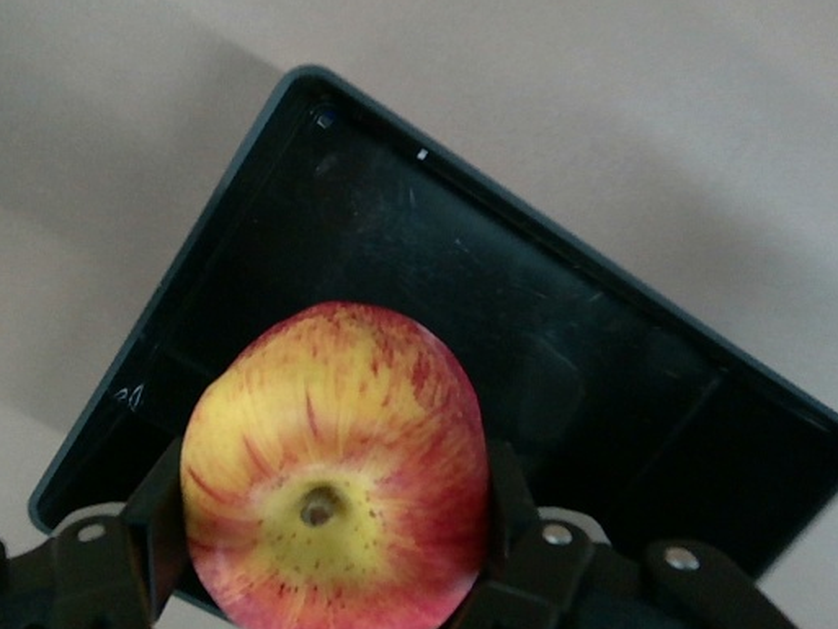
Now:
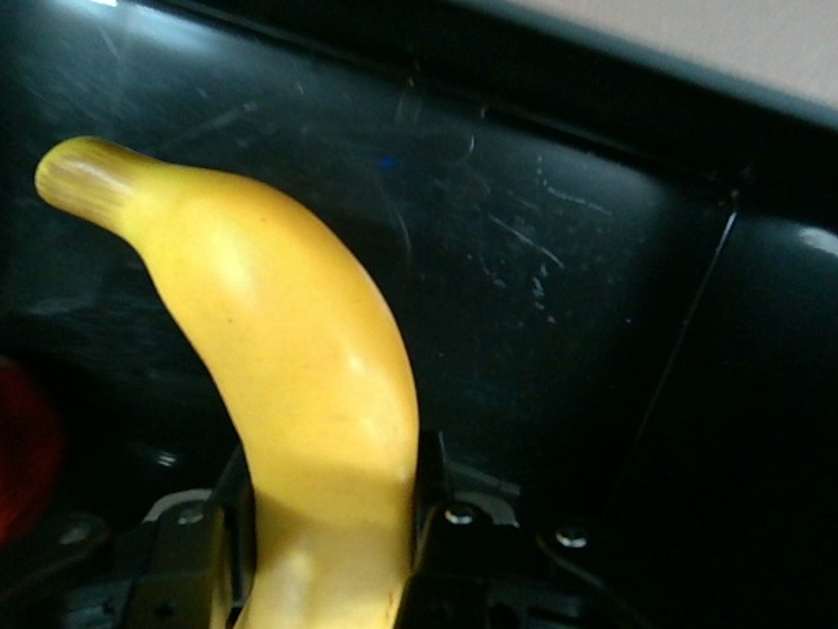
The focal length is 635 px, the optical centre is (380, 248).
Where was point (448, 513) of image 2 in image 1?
on the gripper
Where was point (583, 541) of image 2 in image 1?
on the gripper
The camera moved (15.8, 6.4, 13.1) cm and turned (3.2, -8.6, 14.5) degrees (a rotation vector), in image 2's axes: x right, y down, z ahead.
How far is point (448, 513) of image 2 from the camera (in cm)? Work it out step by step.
Same point in image 1: it moves with the camera, so can't triangulate
Depth ≈ 11.8 cm
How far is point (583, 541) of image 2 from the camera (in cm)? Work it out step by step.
Same point in image 1: it moves with the camera, so can't triangulate
Depth ≈ 10.7 cm
